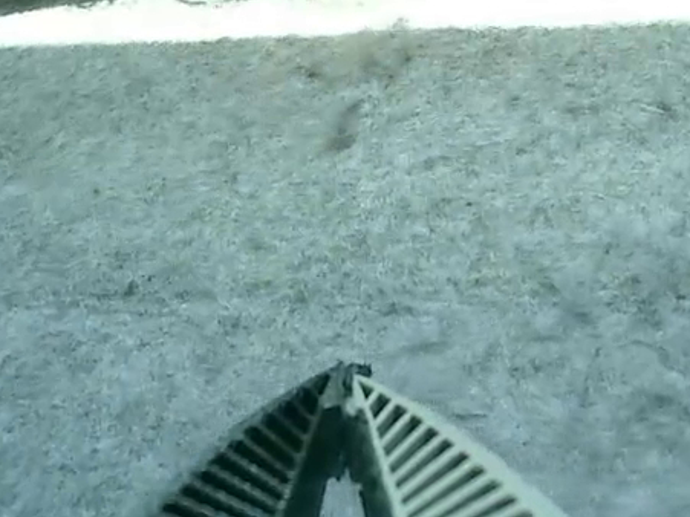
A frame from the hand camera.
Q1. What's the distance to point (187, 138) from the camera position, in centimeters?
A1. 29.2 cm.

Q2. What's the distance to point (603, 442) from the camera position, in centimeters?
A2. 18.2 cm.

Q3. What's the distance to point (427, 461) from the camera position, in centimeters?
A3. 10.3 cm.

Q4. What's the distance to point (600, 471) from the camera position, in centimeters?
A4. 17.7 cm.

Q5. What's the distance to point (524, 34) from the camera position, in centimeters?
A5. 28.8 cm.

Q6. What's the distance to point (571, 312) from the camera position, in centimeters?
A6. 20.6 cm.

